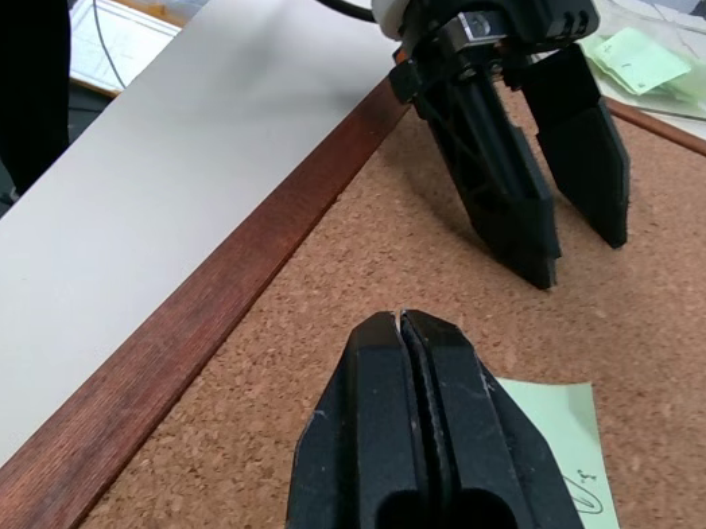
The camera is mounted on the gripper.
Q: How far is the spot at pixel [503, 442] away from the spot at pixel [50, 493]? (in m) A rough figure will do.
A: 0.08 m.
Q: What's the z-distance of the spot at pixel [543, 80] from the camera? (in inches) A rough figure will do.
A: 8 in.
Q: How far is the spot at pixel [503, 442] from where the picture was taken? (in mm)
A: 63 mm.
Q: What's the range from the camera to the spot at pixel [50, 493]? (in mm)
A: 93 mm.
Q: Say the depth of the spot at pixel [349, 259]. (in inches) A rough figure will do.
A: 6 in.
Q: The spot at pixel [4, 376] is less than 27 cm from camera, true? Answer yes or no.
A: Yes.
